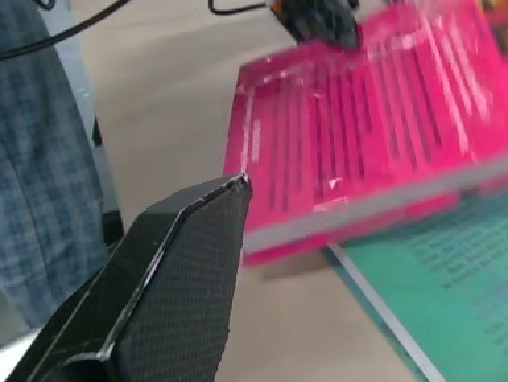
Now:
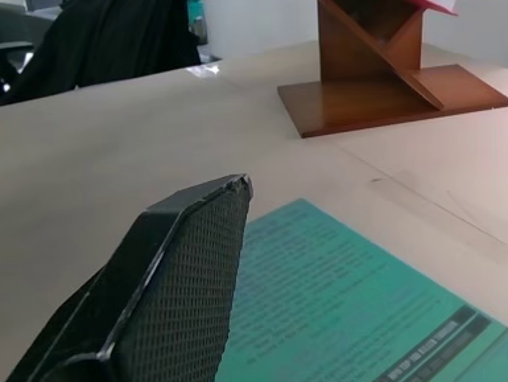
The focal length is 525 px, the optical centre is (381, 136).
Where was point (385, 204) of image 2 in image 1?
out of view
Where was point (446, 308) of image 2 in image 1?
out of view
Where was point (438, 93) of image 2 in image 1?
out of view
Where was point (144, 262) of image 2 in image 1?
on the gripper
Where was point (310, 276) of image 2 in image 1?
[497, 198]
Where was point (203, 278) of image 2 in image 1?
on the gripper
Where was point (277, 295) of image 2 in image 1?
[464, 215]
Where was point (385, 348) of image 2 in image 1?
out of view
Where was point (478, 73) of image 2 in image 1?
out of view
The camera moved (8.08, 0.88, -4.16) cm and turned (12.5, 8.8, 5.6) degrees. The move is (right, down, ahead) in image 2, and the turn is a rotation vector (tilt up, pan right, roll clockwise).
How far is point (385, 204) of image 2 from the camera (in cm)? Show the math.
In image 1: out of view, so can't triangulate
Depth ≈ 47.4 cm
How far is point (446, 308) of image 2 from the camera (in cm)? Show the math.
In image 1: out of view, so can't triangulate
Depth ≈ 34.2 cm
